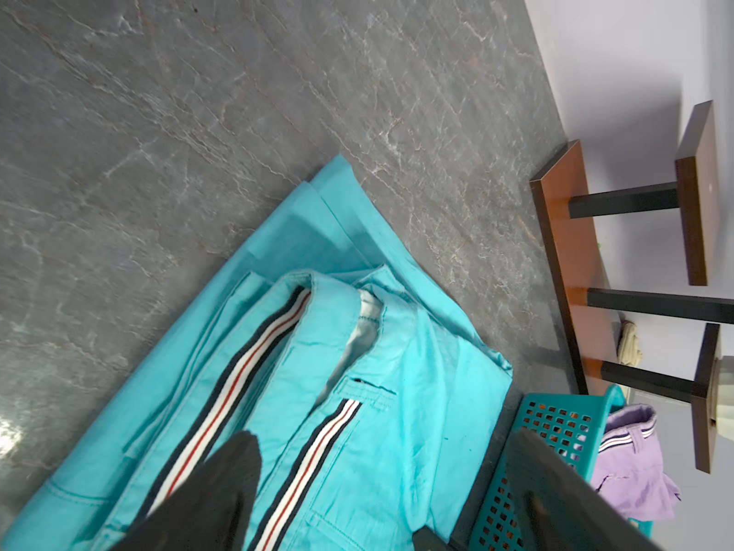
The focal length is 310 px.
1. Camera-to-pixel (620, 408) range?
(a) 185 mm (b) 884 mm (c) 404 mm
(c)
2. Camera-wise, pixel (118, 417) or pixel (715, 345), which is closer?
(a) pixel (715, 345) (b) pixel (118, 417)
(b)
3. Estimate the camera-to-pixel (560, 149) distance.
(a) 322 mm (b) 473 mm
(b)
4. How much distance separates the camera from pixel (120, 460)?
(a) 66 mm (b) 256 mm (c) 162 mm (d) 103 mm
(c)
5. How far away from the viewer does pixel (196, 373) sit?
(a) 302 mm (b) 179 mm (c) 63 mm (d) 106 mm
(b)
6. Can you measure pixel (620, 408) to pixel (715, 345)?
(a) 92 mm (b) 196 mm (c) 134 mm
(b)
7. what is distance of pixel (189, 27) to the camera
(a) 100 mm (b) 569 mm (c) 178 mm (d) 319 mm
(c)
